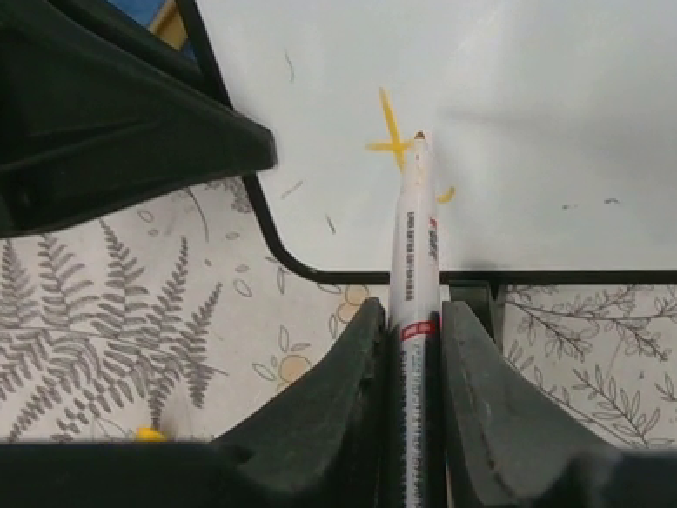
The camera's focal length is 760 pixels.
estimated depth of the spot at pixel (314, 49) = 0.219 m
direct distance the spot at pixel (98, 0)–the spot at pixel (573, 373) = 0.195 m
depth of the spot at pixel (86, 148) = 0.225 m
the spot at pixel (455, 482) distance from lens = 0.092 m
viewer distance to the spot at pixel (573, 373) = 0.257 m
